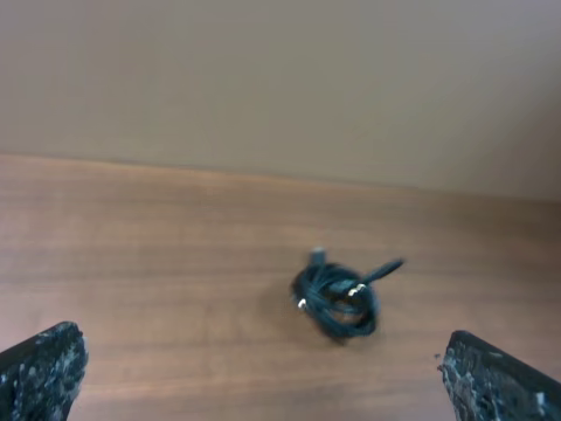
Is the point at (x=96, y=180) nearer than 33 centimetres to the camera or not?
nope
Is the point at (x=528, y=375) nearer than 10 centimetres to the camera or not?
yep
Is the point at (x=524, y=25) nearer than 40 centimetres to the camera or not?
nope
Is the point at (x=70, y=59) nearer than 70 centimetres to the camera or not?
yep
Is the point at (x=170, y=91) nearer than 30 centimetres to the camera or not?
nope
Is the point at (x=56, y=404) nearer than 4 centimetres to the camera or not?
nope
